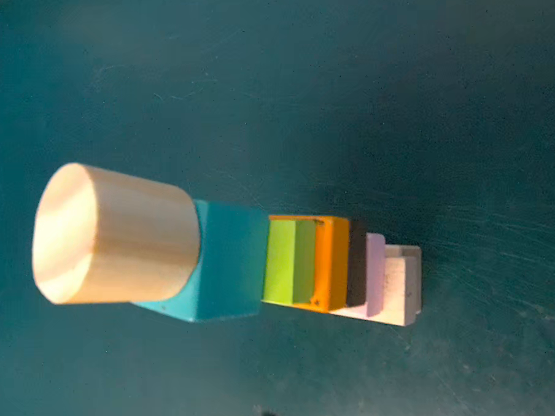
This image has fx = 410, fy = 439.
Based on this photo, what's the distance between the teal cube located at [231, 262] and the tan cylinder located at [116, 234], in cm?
It comes to 4 cm.
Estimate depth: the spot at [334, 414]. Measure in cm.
I'd estimate 22 cm.
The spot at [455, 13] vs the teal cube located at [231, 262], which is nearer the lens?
Looks like the teal cube located at [231, 262].
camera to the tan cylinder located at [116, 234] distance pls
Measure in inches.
It's roughly 3 in from the lens.
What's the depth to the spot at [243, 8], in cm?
It's about 28 cm away.
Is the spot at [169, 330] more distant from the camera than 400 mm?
no
